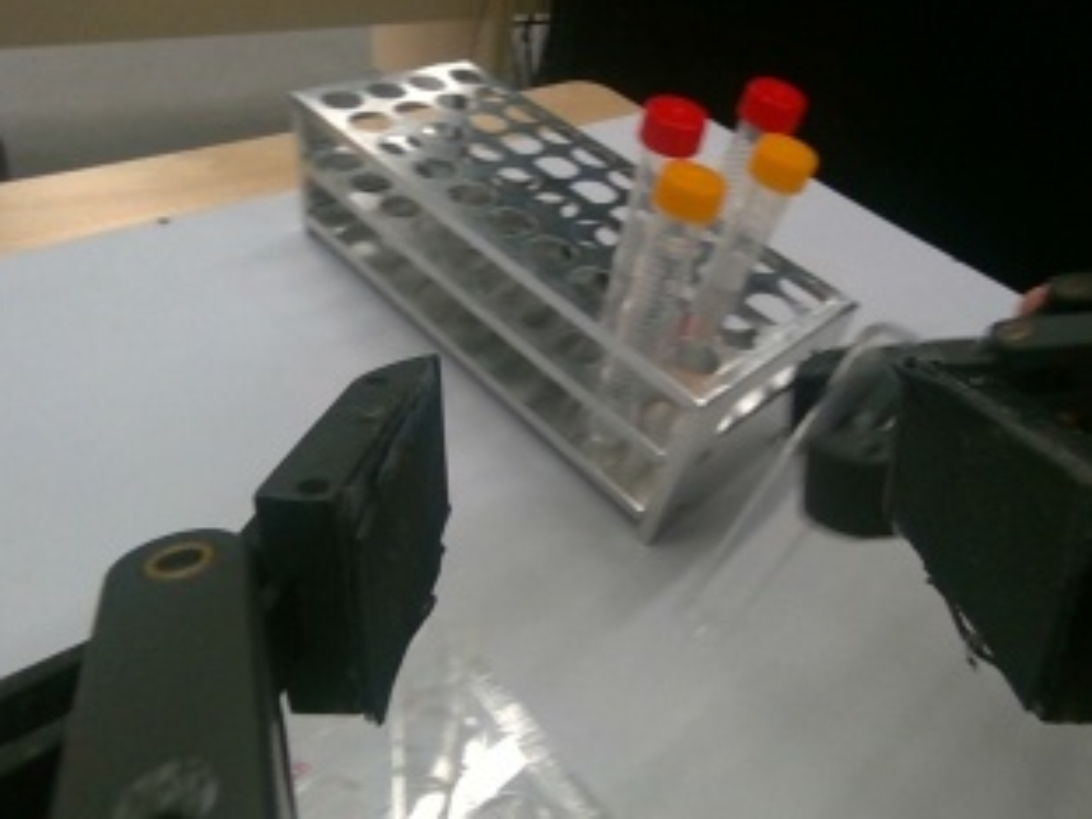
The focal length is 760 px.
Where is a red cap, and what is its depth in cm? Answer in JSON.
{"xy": [670, 134], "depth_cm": 23.6}
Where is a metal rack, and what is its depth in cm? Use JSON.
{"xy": [463, 197], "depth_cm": 30.0}
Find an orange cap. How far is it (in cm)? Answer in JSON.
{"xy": [691, 183], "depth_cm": 22.2}
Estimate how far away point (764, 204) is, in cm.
25.5
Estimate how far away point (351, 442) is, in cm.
7.9
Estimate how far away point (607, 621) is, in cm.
25.7
